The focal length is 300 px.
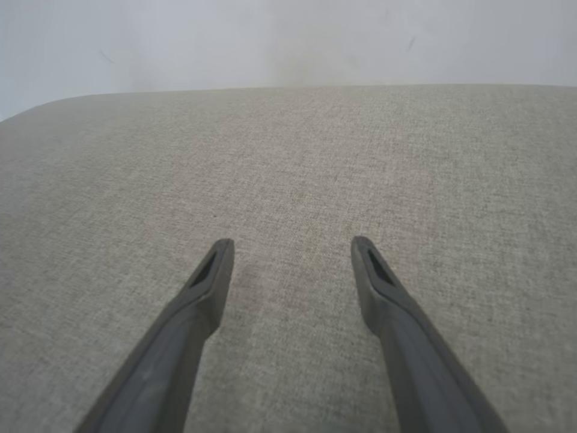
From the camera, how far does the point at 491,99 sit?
7.73 inches

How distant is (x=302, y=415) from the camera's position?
7.8 centimetres

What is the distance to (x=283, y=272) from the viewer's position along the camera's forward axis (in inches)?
4.48

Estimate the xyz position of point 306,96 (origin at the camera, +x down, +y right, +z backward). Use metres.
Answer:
(-0.101, 0.015, -0.258)

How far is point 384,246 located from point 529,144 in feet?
0.339

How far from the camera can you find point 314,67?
1.450ft

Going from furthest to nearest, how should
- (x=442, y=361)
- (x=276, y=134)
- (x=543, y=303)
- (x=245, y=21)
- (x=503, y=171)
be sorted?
(x=245, y=21)
(x=276, y=134)
(x=503, y=171)
(x=543, y=303)
(x=442, y=361)

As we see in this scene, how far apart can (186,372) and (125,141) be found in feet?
0.741

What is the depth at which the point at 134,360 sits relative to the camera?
0.064 metres

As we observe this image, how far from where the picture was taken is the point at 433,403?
2.16 inches

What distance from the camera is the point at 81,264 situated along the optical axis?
142mm

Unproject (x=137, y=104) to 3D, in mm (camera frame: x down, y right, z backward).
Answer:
(-116, -157, -324)

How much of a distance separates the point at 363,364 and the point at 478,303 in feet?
0.138

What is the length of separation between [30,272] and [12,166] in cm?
16.5

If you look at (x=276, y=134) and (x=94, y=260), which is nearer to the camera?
(x=94, y=260)

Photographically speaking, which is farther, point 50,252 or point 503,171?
point 50,252

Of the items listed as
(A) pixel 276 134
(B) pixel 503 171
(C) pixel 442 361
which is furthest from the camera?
(A) pixel 276 134

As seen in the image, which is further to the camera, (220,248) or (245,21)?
(245,21)

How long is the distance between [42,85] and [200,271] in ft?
2.865

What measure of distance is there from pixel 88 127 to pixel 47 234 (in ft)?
0.563

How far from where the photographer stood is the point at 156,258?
0.440ft

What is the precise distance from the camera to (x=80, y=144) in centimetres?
26.4

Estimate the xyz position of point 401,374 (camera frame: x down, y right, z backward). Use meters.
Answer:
(0.037, 0.026, -0.065)
